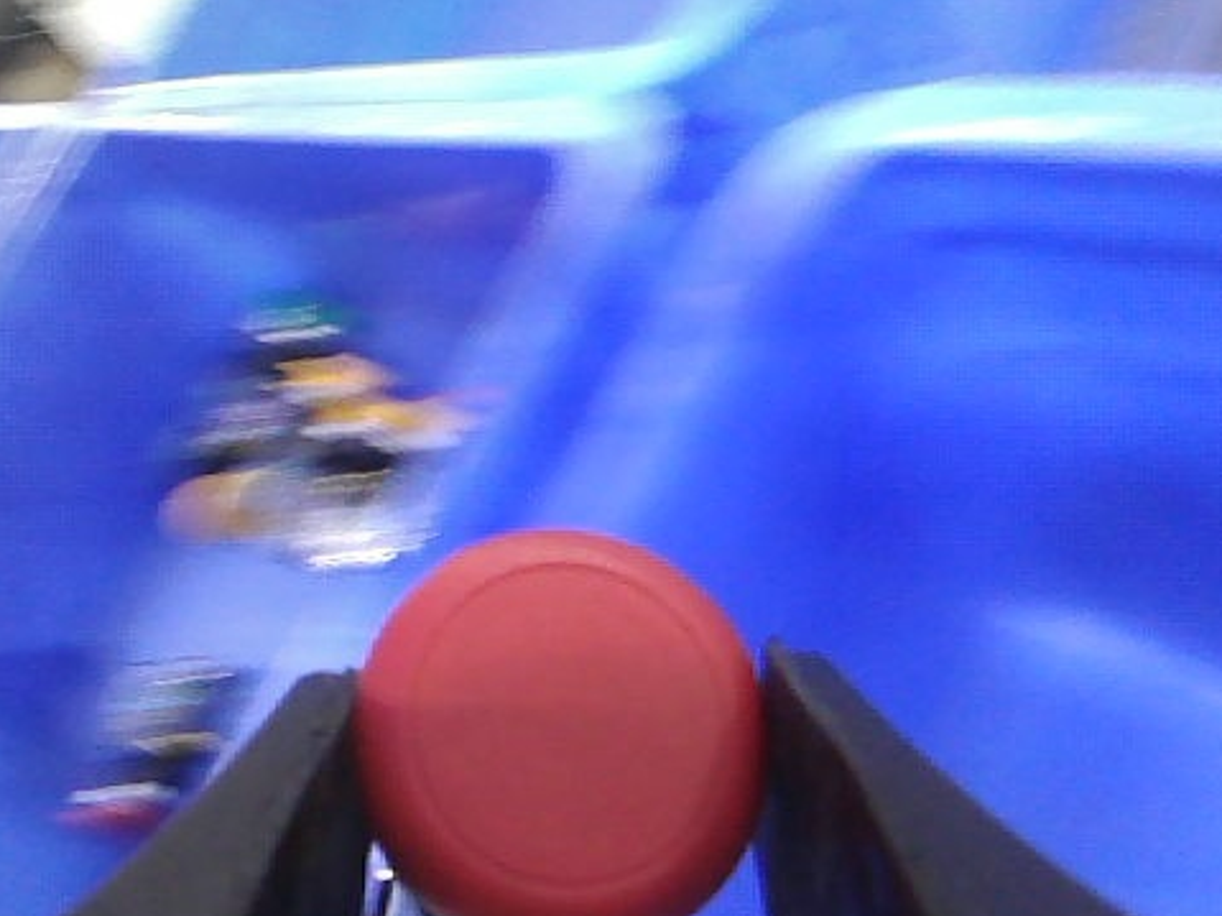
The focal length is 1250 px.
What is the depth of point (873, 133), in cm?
25.9
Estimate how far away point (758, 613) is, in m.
0.284
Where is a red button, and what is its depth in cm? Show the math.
Position in the image: (559, 700)
Endpoints: (358, 743), (761, 743)
Size in pixels = 761 - 358 = 403 px
Actual size ≈ 3.4 cm
Distance from the camera = focal length * actual size / size in pixels = 1250 * 3.4 / 403 = 10.5 cm
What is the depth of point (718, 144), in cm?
33.6
